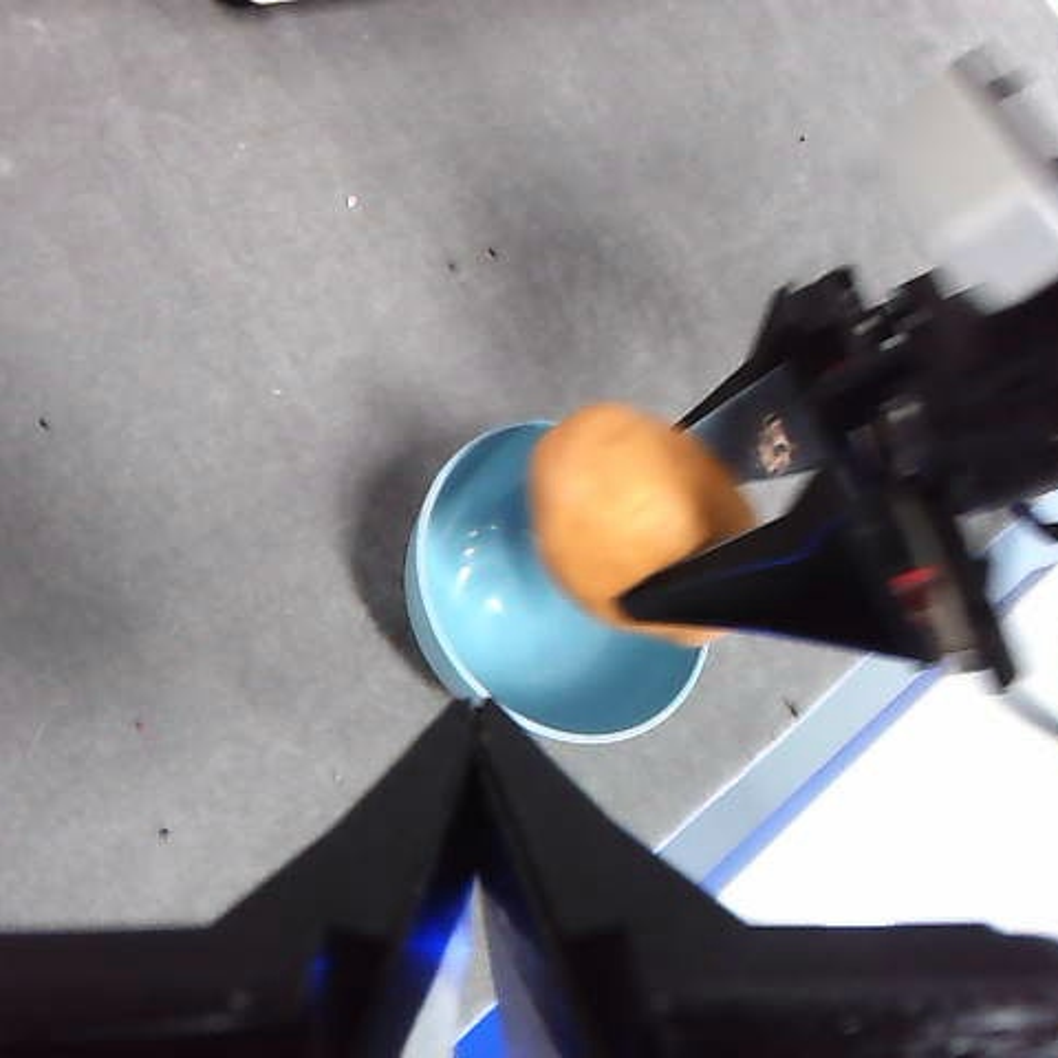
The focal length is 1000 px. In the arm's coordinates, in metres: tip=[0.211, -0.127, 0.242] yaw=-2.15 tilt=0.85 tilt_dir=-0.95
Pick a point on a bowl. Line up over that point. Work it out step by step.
Bowl: at (512, 620)
Going straight down, the gripper lands at: (201, 900)
Offset right in the picture ~ 0.110 m
Offset up in the picture ~ 0.106 m
Picture right, in the arm's axes = (cos(yaw), sin(yaw)) = (cos(-2.15), sin(-2.15)) = (-0.547, -0.837)
Picture up, in the arm's axes = (-sin(yaw), cos(yaw)) = (0.837, -0.547)
Move = offset right * picture right + offset up * picture up = 0.110 * (-0.547, -0.837) + 0.106 * (0.837, -0.547) = (0.029, -0.150) m
Target = tip + move = (0.211, -0.127) + (0.029, -0.150) = (0.240, -0.277) m
Length of the move = sqrt(0.029**2 + (-0.150)**2) = 0.153 m
Lined up before the move (within 0.02 m)? 0.153 >= 0.02, so no
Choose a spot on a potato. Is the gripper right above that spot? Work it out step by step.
Potato: at (631, 514)
Going straight down, the gripper lands at: (201, 900)
Offset right in the picture ~ 0.091 m
Offset up in the picture ~ 0.097 m
Picture right, in the arm's axes = (cos(yaw), sin(yaw)) = (cos(-2.15), sin(-2.15)) = (-0.547, -0.837)
Picture up, in the arm's axes = (-sin(yaw), cos(yaw)) = (0.837, -0.547)
Move = offset right * picture right + offset up * picture up = 0.091 * (-0.547, -0.837) + 0.097 * (0.837, -0.547) = (0.031, -0.129) m
Target = tip + move = (0.211, -0.127) + (0.031, -0.129) = (0.242, -0.256) m
Length of the move = sqrt(0.031**2 + (-0.129)**2) = 0.133 m
Lined up (within 0.02 m)? 0.133 >= 0.02, so no
